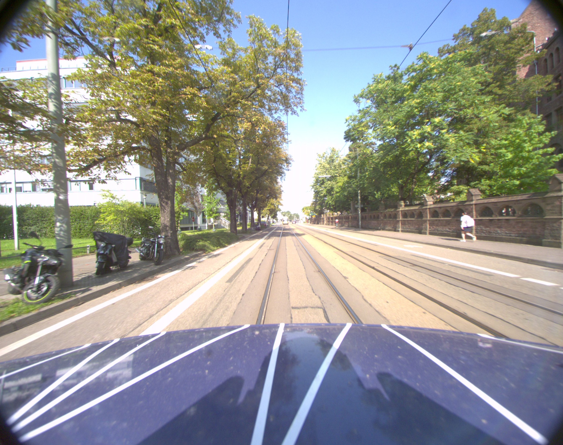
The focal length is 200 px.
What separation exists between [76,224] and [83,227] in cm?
74

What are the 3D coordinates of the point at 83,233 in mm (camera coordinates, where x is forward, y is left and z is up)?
(18103, 18206, -830)

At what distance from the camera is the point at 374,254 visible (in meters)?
9.05

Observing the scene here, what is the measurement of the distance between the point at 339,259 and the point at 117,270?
7.80 meters

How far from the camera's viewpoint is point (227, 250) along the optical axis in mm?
12124

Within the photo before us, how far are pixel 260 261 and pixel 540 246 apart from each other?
11603mm

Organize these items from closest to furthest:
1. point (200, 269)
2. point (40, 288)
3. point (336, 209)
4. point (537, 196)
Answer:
point (40, 288), point (200, 269), point (537, 196), point (336, 209)

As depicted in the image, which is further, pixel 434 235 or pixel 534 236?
pixel 434 235

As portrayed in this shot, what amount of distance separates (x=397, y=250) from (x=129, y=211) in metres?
18.3

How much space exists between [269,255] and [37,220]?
906 inches

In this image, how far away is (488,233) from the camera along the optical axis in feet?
33.7

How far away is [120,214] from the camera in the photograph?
15.3 metres

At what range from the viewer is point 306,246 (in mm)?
12311

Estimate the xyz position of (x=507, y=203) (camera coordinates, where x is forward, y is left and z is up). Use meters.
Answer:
(9.39, -10.68, 0.99)

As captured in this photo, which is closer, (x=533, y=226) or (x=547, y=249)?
(x=547, y=249)

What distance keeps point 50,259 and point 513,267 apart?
12793 millimetres

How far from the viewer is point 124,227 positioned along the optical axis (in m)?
15.0

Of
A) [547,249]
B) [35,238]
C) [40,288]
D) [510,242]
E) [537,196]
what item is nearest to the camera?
[40,288]

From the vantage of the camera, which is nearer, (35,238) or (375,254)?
(375,254)

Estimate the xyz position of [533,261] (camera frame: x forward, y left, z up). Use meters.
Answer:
(6.68, -8.47, -1.23)

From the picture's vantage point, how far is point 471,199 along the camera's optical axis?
439 inches

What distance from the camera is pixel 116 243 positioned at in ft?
20.8

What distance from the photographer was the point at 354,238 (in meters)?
16.7
